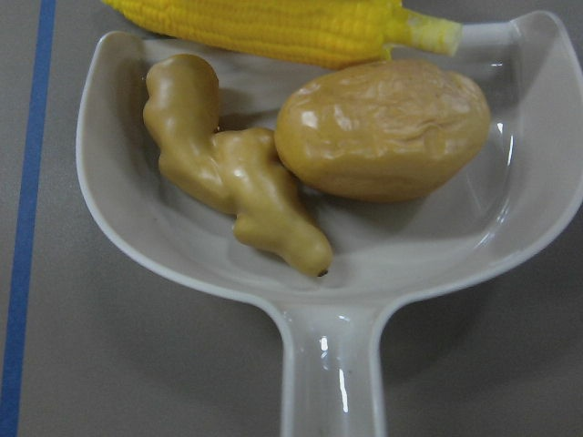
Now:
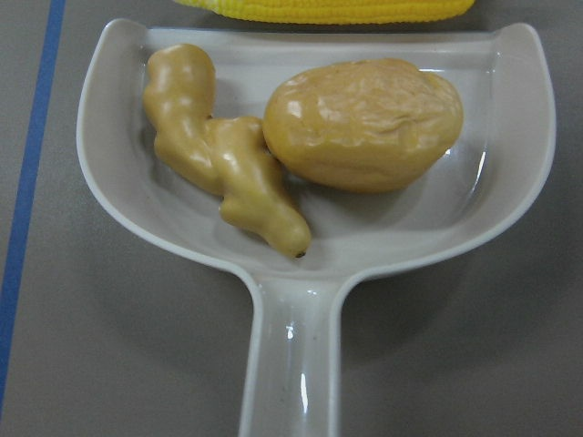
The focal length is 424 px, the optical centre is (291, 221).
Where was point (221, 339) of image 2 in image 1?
[243, 367]
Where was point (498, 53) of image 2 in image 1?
[518, 44]
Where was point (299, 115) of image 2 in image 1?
[315, 126]
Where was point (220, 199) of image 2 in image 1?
[233, 218]
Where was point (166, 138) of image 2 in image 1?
[171, 156]
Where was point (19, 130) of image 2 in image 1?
[15, 155]
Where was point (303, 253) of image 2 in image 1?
[325, 271]
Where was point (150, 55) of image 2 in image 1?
[149, 68]
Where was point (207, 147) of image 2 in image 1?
[216, 163]
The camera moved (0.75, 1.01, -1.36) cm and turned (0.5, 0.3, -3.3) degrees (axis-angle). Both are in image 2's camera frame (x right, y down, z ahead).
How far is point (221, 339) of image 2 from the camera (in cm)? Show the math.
Same point in image 1: (243, 367)
Lens distortion: small
Without the rotation = (243, 367) rotated by (-0.5, -0.3, 3.3) degrees = (232, 368)
Disparity in y = 368 - 339 = 29 px
Pixels from centre = 368 - 221 = 147 px
Depth = (focal length · move down - pixels from centre · move ahead) / disparity = (424 · 1.01 - 147 · (-1.36)) / 29 = (428.24 - (-199.92)) / 29 = 628.16 / 29 = 21.7 cm
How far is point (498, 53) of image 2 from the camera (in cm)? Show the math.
Same point in image 1: (518, 44)
Lens distortion: small
Without the rotation = (518, 44) rotated by (-0.5, -0.3, 3.3) degrees = (524, 62)
Disparity in x = 524 - 498 = 26 px
Pixels from centre = 524 - 291 = 233 px
Depth = (focal length · move right - pixels from centre · move ahead) / disparity = (424 · 0.75 - 233 · (-1.36)) / 26 = (318 - (-316.88)) / 26 = 634.88 / 26 = 24.4 cm
